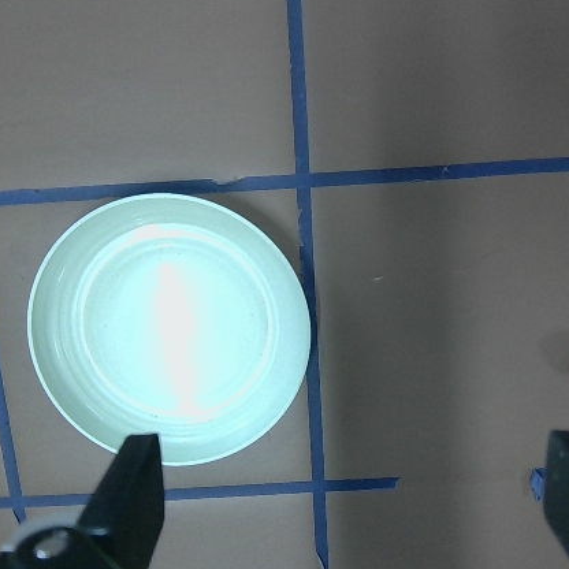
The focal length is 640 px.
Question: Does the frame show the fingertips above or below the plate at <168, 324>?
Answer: below

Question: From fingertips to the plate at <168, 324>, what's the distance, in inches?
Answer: ~12.9 inches

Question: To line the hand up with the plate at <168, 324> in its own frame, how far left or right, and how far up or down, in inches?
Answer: left: 4.7 inches and down: 1.8 inches

